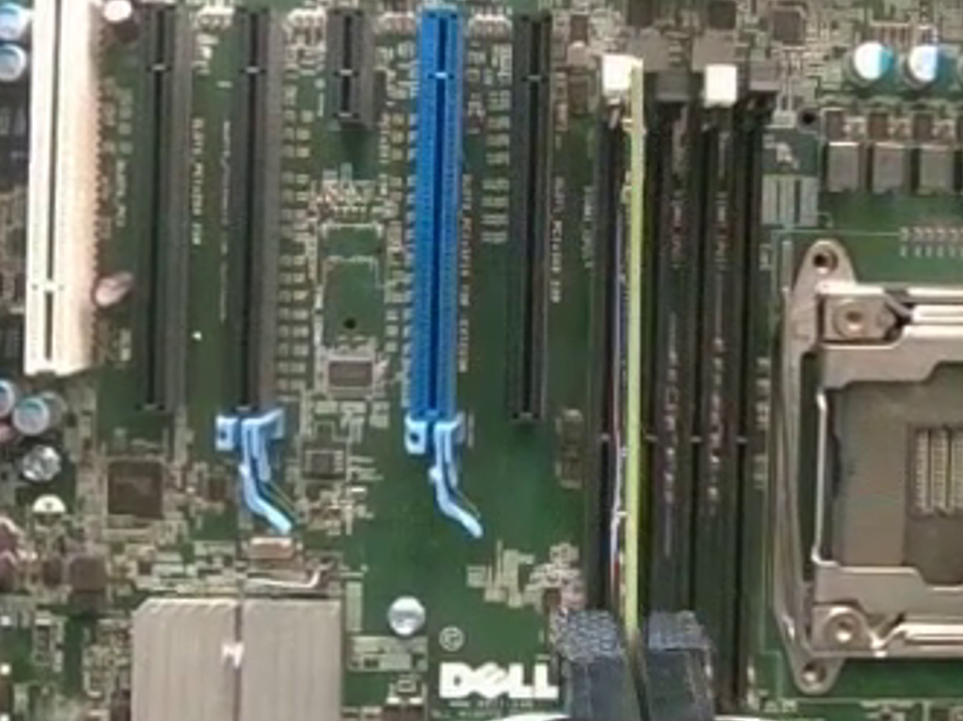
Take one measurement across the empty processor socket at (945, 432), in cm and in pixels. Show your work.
Actual size ≈ 8.4 cm
Edge pixels: (939, 659), (950, 287)
Size in pixels = √((950 - 939)² + (659 - 287)²) = 372 px
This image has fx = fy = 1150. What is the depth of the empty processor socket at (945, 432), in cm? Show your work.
Depth = focal length × actual size / size in pixels = 1150 × 8.4 / 372 = 26.0 cm
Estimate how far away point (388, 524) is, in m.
0.26
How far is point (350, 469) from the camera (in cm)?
25.8
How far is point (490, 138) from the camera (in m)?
0.26
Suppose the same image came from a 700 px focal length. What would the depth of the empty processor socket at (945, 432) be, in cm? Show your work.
Depth = focal length × actual size / size in pixels = 700 × 8.4 / 372 = 15.8 cm
